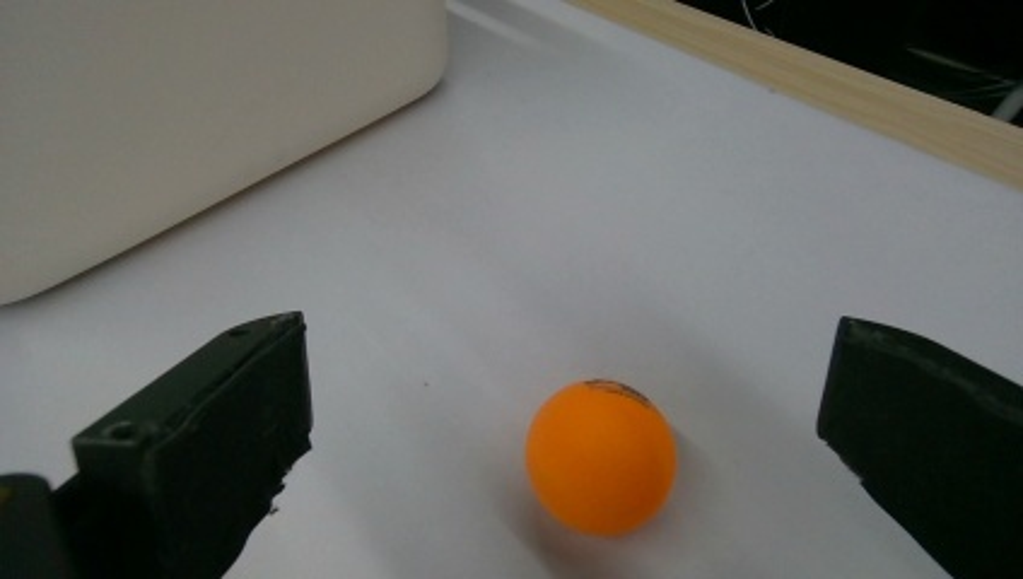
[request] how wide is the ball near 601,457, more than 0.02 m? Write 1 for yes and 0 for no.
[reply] 1
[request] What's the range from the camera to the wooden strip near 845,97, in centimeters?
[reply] 31.2
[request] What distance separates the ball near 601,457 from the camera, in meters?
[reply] 0.129
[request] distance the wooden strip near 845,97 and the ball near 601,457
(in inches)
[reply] 11.8
